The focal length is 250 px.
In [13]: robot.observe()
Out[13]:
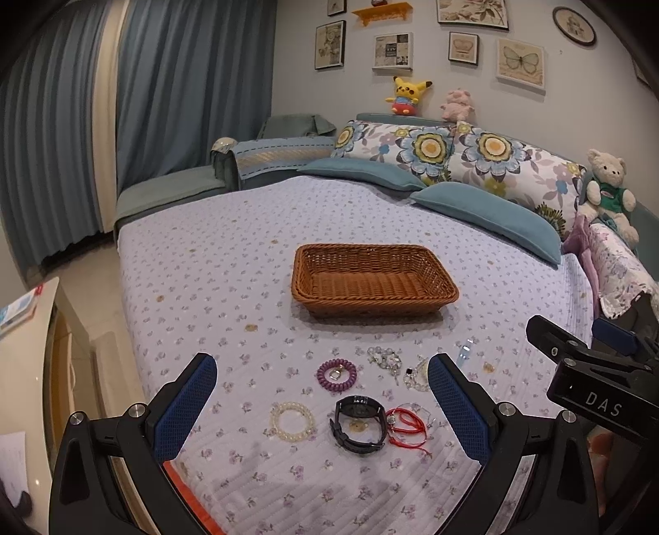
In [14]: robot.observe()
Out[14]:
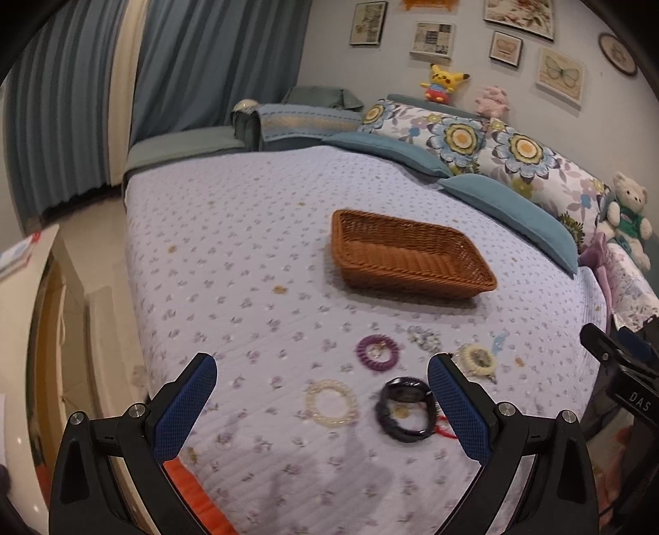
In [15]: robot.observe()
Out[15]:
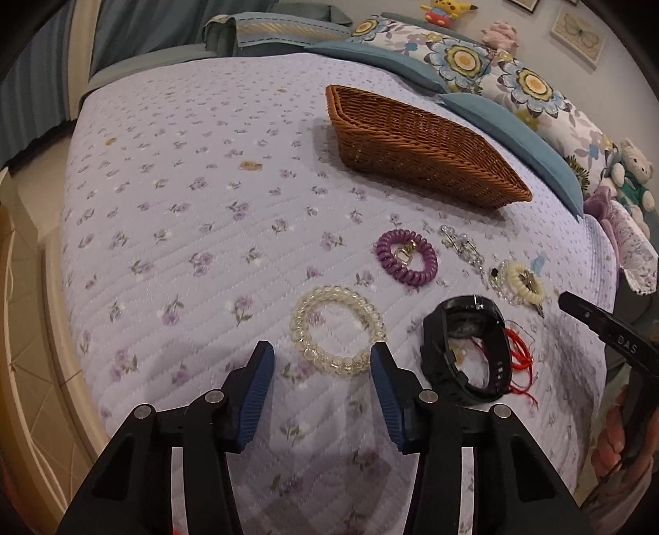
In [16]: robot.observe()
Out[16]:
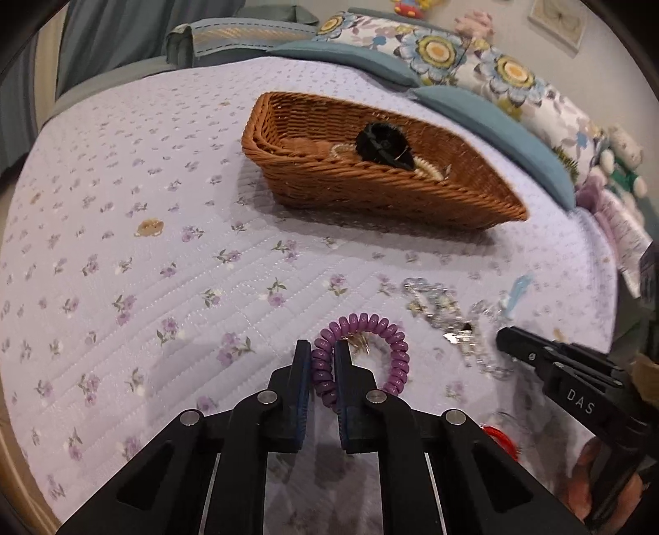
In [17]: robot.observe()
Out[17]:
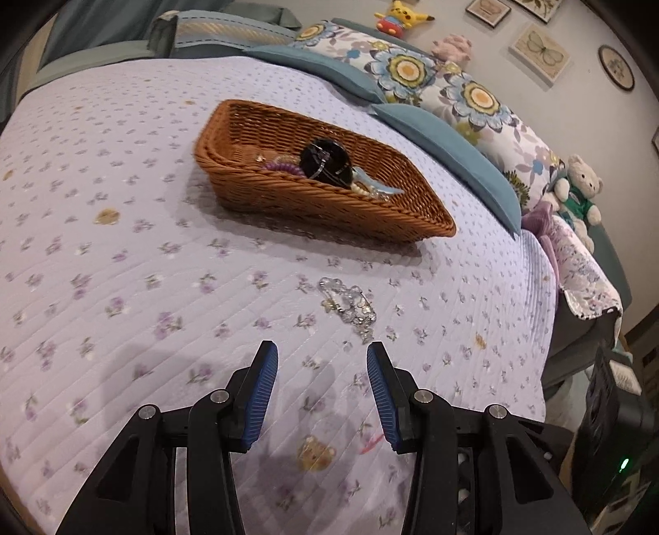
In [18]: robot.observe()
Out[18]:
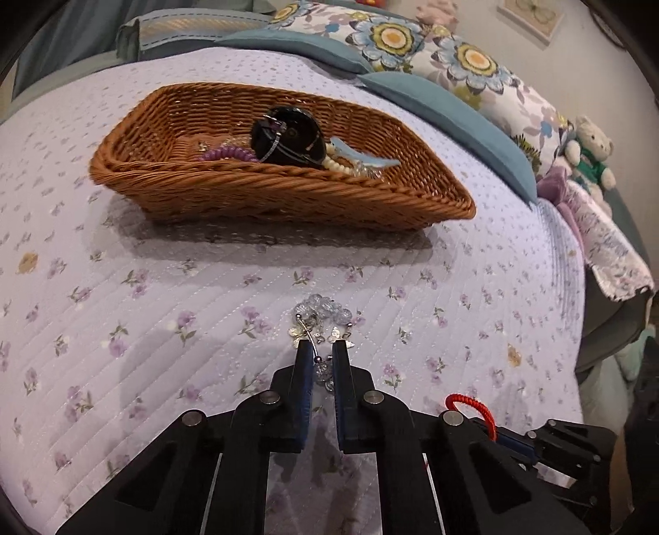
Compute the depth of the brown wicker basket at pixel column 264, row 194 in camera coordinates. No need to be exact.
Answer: The depth is 5 inches.
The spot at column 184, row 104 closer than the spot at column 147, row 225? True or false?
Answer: false
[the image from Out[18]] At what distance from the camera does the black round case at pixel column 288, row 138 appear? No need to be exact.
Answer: Approximately 8 inches.
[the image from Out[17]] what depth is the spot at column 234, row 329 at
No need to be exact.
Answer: About 6 inches.
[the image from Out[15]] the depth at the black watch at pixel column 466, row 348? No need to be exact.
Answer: Depth: 6 inches.
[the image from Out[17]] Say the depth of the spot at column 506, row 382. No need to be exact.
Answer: About 9 inches.
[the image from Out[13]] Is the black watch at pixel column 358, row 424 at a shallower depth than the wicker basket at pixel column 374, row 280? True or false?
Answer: true
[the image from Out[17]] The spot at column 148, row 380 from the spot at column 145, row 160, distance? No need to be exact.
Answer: approx 9 inches
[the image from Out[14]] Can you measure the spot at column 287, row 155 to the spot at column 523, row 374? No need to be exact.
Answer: Just about 44 inches.
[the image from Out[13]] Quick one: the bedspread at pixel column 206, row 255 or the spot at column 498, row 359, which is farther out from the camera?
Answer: The bedspread at pixel column 206, row 255, by depth.
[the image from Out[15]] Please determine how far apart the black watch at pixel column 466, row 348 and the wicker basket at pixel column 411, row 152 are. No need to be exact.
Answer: It comes to 7 inches.
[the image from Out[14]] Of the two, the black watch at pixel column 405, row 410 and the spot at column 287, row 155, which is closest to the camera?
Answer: I'd say the black watch at pixel column 405, row 410.
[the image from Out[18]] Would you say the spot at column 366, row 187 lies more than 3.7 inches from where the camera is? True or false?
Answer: true
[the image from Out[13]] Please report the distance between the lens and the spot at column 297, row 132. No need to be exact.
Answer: That's 72 inches.
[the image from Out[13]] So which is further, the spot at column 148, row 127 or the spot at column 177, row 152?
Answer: The spot at column 177, row 152 is the farther one.
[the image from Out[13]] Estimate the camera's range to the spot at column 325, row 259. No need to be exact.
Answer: The depth is 21 inches.
